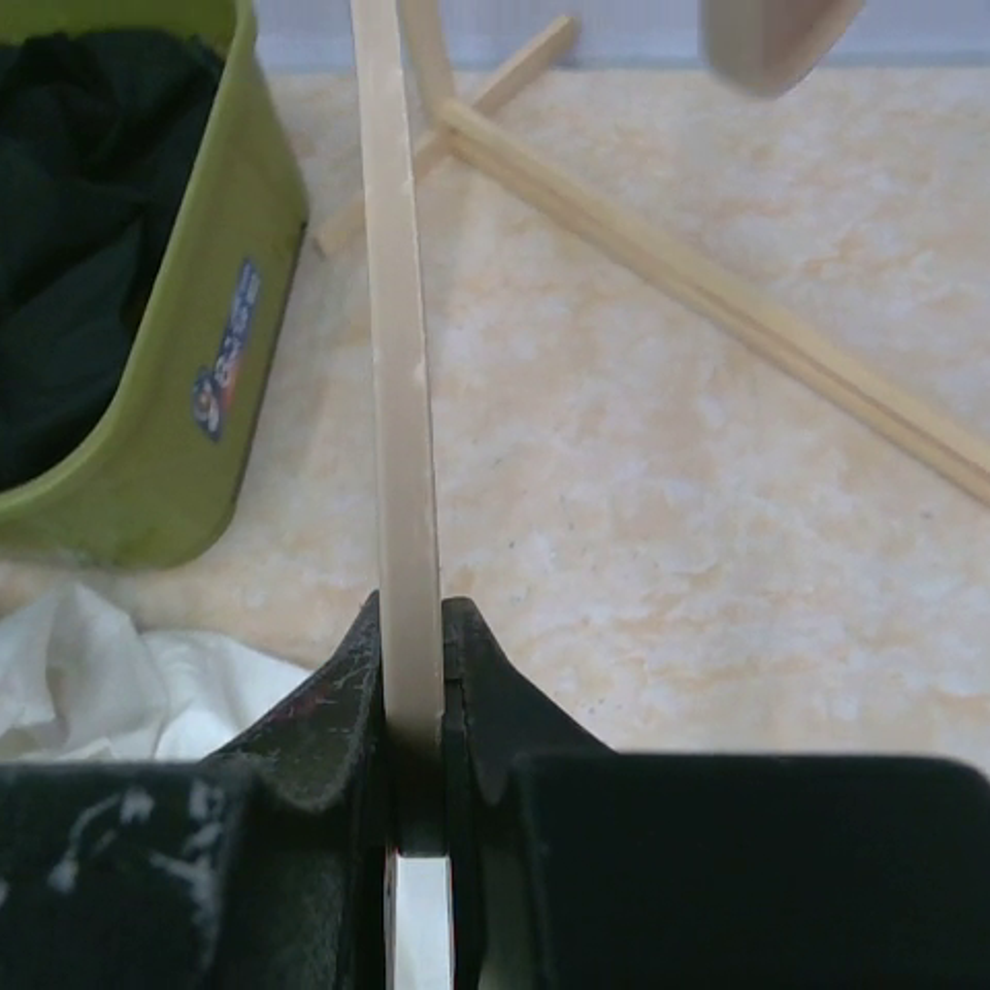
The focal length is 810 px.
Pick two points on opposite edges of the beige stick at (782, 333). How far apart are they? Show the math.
Physical size: about 2.9 cm
Edge pixels: (767, 357), (794, 316)
Size in the image = sqrt((794 - 767)^2 + (357 - 316)^2) = 49 px
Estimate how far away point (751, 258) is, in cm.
54.0
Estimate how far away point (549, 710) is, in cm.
9.1
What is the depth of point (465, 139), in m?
0.602
